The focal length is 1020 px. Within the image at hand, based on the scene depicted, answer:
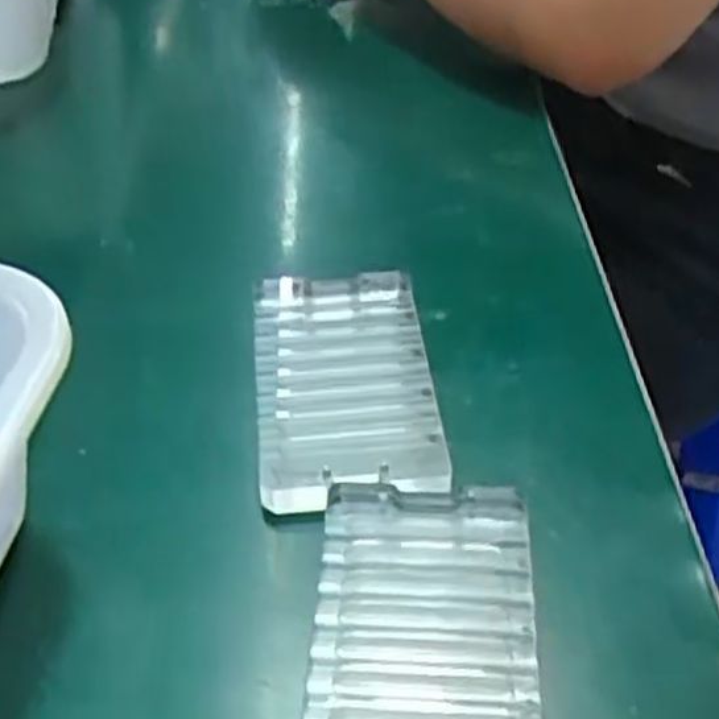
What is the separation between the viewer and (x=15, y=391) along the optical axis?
0.987 ft

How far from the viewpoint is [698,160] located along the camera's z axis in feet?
2.466

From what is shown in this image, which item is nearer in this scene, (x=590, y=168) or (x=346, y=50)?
(x=346, y=50)

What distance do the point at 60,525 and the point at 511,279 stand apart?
23.0cm

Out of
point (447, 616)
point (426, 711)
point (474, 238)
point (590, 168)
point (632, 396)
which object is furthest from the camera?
point (590, 168)

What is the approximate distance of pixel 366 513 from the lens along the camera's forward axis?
34.8 centimetres

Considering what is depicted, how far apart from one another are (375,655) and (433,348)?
14.8 cm

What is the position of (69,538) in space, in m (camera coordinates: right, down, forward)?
(-0.102, 0.063, 0.354)

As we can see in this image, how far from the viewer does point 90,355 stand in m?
0.411

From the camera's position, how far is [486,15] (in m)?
0.616

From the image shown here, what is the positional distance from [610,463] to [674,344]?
41.5 centimetres

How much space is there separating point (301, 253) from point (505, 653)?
0.228 m

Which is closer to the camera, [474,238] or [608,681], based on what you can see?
[608,681]

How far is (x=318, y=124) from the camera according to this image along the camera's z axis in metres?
0.717

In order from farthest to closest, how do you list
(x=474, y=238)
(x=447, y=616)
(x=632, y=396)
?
(x=474, y=238), (x=632, y=396), (x=447, y=616)

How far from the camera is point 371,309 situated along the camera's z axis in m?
0.432

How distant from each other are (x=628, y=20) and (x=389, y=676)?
430 millimetres

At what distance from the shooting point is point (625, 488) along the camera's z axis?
1.212 feet

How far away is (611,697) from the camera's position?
0.976 ft

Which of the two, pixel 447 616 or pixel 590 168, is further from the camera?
pixel 590 168

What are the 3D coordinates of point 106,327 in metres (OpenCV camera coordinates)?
(-0.105, -0.013, 0.424)

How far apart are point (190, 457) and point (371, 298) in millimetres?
106

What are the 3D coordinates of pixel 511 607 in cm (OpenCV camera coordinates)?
(4.7, 7.7, 31.5)
